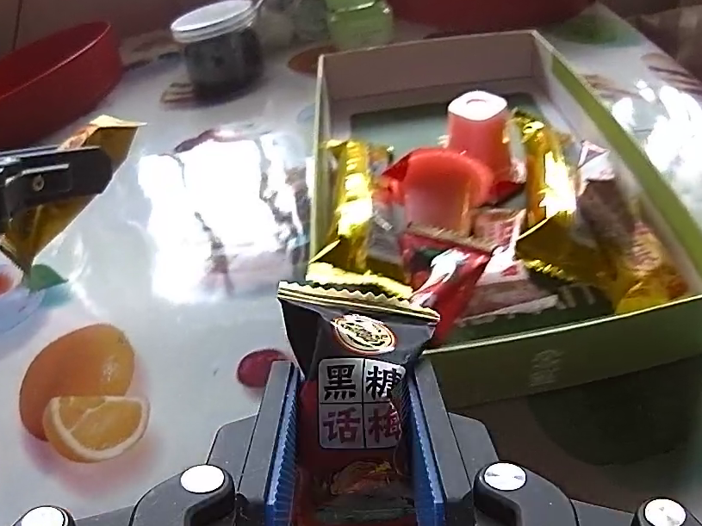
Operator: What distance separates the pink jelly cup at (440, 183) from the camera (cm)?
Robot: 21.5 centimeters
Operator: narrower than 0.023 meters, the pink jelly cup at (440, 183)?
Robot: no
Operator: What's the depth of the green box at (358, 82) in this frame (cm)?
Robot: 34.8 centimeters
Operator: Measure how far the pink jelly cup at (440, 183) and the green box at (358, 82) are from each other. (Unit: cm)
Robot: 16.1 centimeters
